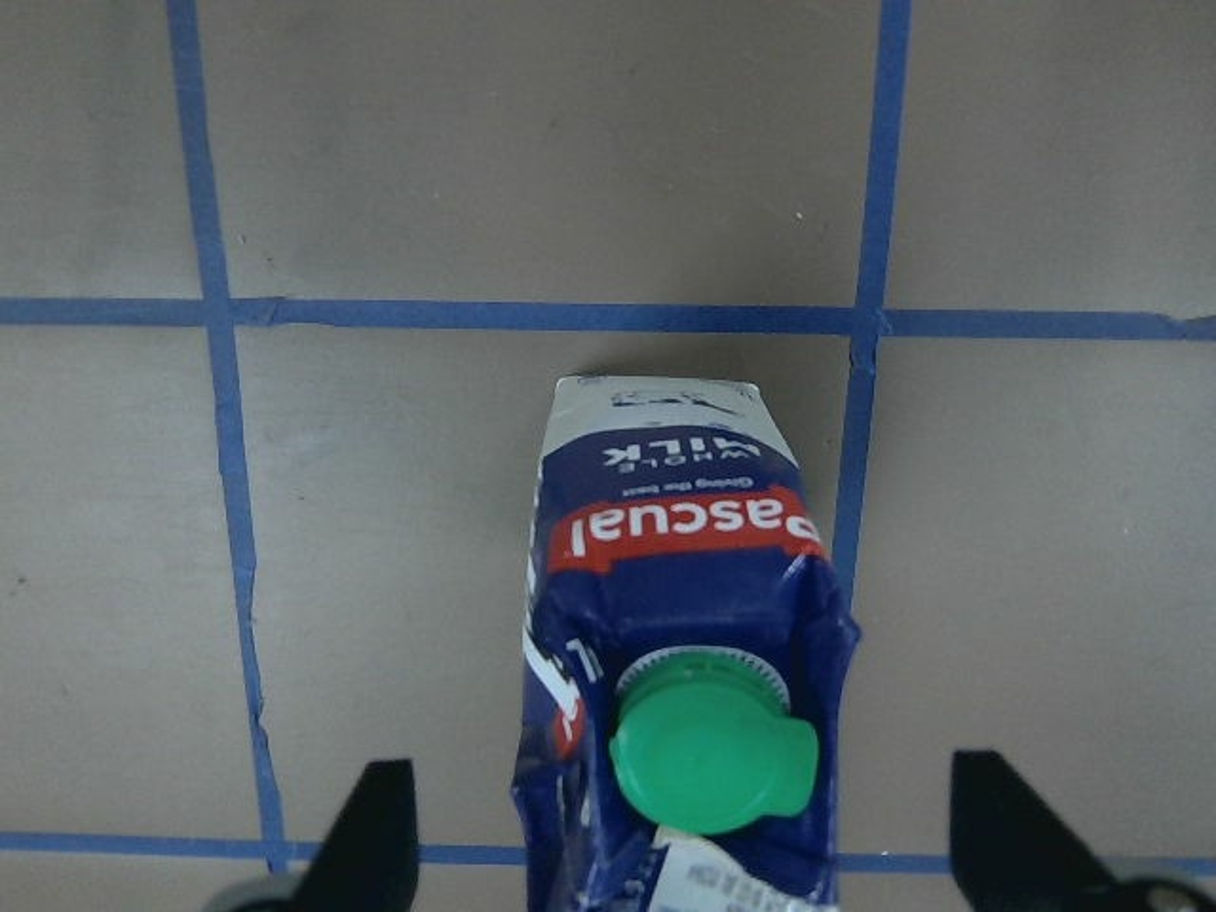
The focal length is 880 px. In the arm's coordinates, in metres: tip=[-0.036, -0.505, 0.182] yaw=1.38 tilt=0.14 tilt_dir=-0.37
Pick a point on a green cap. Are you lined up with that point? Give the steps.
Green cap: at (711, 755)
Going straight down, the gripper lands at: (678, 780)
Gap right in the image ≈ 0.005 m
Gap up in the image ≈ 0.010 m
Image right, in the arm's axes = (cos(yaw), sin(yaw)) = (cos(1.38), sin(1.38)) = (0.190, 0.982)
Image up, in the arm's axes = (-sin(yaw), cos(yaw)) = (-0.982, 0.190)
Move = gap right · image right + gap up · image up = 0.005 · (0.190, 0.982) + 0.010 · (-0.982, 0.190) = (-0.009, 0.007) m
Target = tip + move = (-0.036, -0.505) + (-0.009, 0.007) = (-0.045, -0.498) m
Length of the move = √((-0.009)² + 0.007²) = 0.011 m
Lined up (within 0.02 m)? 0.011 < 0.02, so yes
